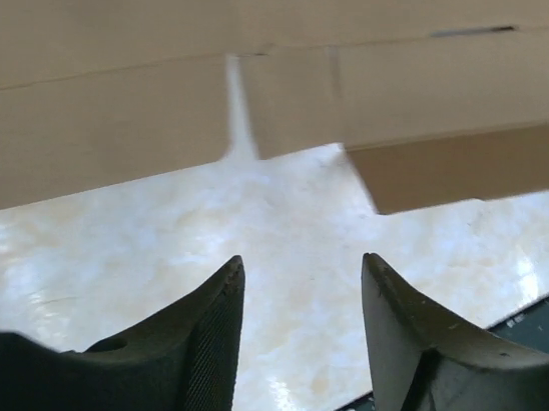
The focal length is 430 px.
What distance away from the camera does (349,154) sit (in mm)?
271

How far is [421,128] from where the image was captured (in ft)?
0.92

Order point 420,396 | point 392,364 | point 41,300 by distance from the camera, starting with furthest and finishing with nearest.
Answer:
point 41,300
point 392,364
point 420,396

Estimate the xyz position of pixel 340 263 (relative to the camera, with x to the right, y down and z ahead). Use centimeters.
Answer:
(4.4, 3.9, 28.9)

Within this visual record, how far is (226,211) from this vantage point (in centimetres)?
26.2

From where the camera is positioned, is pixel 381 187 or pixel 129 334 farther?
pixel 381 187

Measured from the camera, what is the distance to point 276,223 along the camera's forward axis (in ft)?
0.89

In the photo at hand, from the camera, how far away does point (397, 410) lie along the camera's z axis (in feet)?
0.29

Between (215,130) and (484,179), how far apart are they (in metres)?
0.16

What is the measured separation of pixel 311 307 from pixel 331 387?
6.8 cm

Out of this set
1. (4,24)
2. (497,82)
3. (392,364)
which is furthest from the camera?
(497,82)

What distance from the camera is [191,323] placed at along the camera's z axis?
88mm

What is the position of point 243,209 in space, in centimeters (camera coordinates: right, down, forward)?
(-1.8, 0.2, 26.4)

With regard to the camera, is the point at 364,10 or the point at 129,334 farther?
the point at 364,10

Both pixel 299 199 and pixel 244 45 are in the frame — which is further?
pixel 299 199

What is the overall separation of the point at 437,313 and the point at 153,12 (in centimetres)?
20.9

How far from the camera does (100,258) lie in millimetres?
251

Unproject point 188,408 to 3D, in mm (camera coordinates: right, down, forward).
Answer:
(-15, 36, 77)

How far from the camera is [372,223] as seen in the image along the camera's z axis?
287 millimetres

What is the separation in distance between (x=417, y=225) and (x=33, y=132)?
238 mm

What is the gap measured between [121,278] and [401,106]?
0.658 feet

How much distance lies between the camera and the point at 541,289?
0.34 metres

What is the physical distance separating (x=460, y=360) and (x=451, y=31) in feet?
0.86
